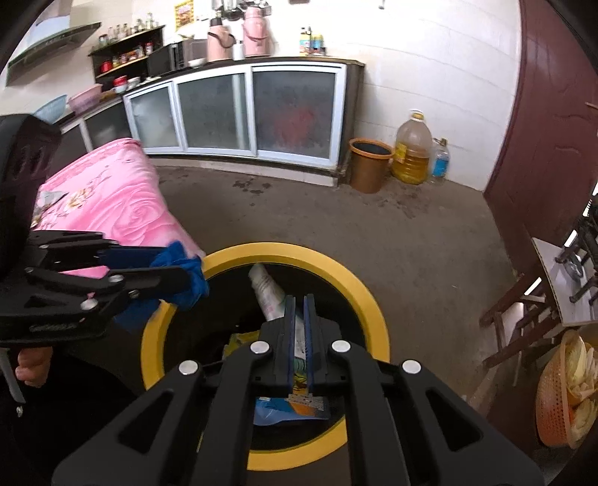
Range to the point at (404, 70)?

109.0cm.

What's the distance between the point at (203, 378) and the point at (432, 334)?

84.8cm.

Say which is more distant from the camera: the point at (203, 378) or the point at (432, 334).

The point at (432, 334).

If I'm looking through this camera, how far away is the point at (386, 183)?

138.5cm.

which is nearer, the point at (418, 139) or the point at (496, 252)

The point at (496, 252).

